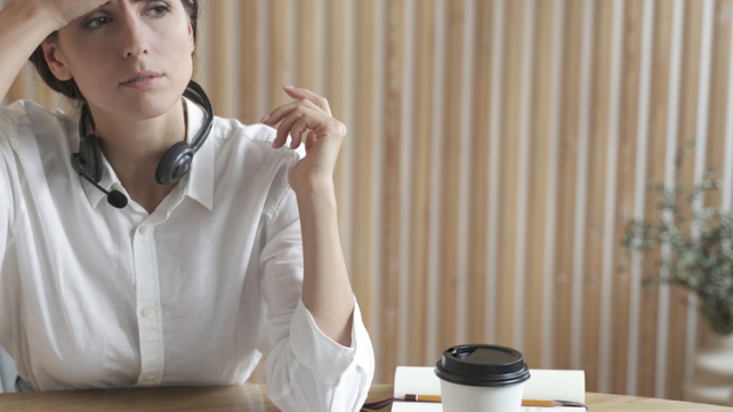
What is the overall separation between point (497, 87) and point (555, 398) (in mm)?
1911

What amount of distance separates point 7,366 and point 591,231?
1987mm

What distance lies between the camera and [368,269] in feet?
10.4

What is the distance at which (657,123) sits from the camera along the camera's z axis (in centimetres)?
314

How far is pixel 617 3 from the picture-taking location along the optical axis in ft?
10.1

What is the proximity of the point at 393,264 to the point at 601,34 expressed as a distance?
40.3 inches

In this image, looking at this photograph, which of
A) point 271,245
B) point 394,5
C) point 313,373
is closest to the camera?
point 313,373

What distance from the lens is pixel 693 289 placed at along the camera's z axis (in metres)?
2.90

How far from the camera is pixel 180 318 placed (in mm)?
1496

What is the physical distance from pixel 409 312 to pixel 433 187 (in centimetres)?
44

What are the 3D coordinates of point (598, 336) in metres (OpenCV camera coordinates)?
(0.79, 0.45, 3.22)

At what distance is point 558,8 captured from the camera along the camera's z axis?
122 inches

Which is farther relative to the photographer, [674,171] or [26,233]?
[674,171]

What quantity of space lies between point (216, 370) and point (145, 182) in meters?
0.34

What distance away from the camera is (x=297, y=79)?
3.14 metres

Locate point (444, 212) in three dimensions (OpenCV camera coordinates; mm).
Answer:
(266, 24, 3175)

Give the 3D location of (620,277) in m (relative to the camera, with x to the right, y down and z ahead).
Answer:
(0.86, 0.24, 3.19)

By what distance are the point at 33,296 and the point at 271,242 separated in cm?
39

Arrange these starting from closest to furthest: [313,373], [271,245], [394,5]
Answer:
[313,373] < [271,245] < [394,5]

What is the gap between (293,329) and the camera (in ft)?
4.36

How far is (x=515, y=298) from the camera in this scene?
320cm

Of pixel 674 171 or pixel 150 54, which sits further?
pixel 674 171
